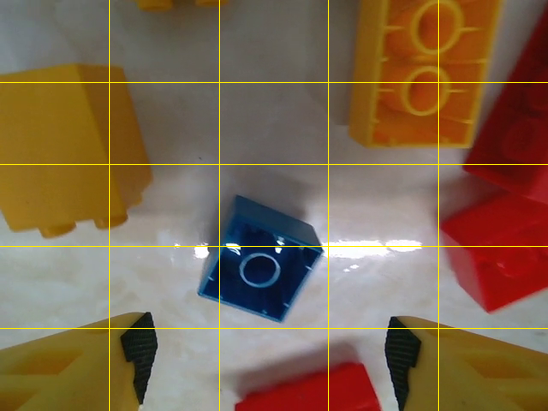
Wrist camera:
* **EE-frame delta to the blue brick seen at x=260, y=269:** Left: 0.4 cm, up: 0.3 cm, forward: 2.4 cm
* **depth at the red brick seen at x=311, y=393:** 14.8 cm
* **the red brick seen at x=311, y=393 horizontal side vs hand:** Right
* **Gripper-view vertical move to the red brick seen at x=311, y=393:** Down
